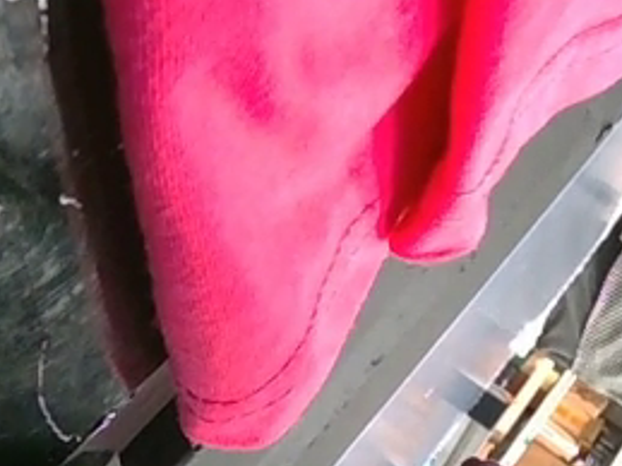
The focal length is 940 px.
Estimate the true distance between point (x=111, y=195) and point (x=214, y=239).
0.012 meters
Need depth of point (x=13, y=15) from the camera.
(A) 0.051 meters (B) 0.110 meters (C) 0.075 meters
C
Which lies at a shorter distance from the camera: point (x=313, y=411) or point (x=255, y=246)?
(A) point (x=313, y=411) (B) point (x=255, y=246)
B
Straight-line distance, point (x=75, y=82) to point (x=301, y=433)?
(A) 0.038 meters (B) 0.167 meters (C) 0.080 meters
B
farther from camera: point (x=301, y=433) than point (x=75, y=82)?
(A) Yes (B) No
A
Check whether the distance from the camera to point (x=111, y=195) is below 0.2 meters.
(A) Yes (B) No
A
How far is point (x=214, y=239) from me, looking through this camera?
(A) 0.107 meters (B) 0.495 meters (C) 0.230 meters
A
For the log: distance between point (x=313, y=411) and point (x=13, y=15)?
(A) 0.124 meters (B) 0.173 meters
B
